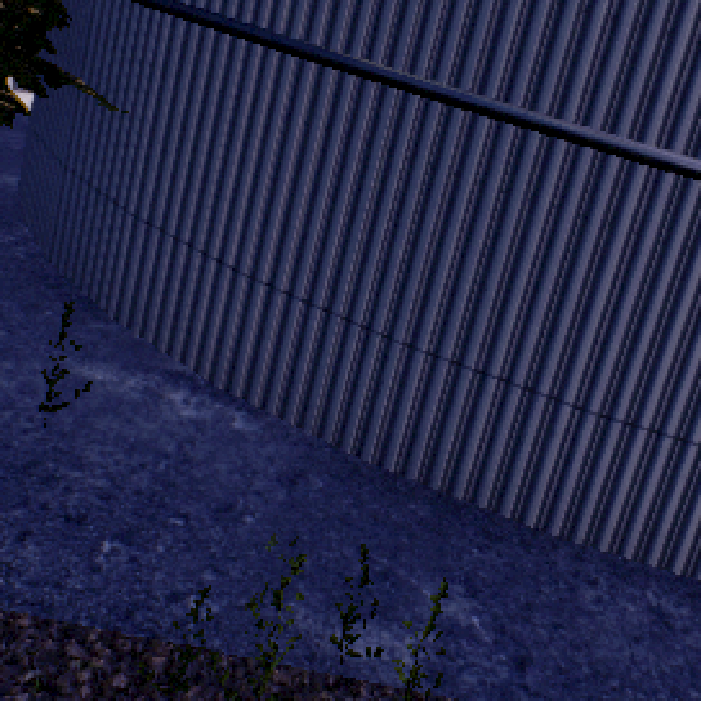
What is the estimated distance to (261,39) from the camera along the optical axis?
6.27m

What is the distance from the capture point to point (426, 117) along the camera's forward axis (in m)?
5.62

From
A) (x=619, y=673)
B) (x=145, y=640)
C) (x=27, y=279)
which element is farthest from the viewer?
(x=27, y=279)

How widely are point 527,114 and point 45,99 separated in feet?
20.1

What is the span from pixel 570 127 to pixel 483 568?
9.60ft

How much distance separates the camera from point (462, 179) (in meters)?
5.58

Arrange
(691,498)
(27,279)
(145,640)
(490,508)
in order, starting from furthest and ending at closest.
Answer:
1. (27,279)
2. (490,508)
3. (691,498)
4. (145,640)

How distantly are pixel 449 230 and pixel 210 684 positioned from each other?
3.08 m

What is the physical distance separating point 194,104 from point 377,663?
179 inches

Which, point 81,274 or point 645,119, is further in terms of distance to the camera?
point 81,274

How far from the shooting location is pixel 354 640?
446cm

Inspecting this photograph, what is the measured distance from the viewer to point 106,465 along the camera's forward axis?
5817 mm

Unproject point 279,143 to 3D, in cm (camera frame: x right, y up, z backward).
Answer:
(-51, 160, -634)

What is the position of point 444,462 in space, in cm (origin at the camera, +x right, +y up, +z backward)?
(73, -80, -620)

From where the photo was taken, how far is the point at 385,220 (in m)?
5.97

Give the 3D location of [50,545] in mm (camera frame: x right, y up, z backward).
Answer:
(-1535, -994, -5018)

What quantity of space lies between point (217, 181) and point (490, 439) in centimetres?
299

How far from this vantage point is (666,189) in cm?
502

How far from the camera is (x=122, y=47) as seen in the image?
7.63 meters

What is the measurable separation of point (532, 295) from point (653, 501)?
1.70 metres

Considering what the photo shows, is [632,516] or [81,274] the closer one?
[632,516]

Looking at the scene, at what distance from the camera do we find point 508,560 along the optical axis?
18.4 feet

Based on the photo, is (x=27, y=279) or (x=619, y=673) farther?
(x=27, y=279)
